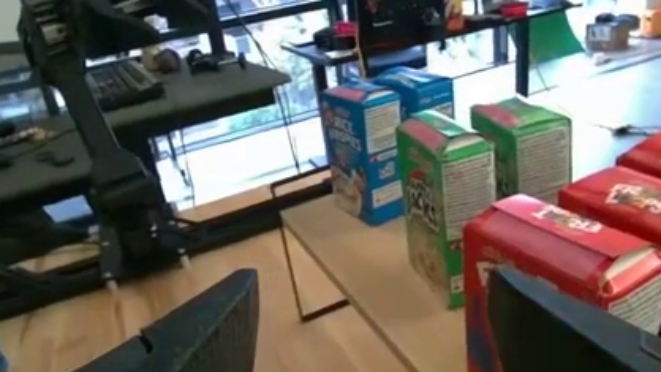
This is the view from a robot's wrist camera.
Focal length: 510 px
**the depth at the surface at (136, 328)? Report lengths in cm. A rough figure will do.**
About 65 centimetres.

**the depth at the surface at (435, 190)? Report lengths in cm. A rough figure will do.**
About 34 centimetres.

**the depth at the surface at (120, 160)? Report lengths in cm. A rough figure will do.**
About 72 centimetres.

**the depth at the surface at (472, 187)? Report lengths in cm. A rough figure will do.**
About 33 centimetres.

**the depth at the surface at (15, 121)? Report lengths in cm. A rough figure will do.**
About 150 centimetres.

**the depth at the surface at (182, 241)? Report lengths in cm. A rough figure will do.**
About 79 centimetres.

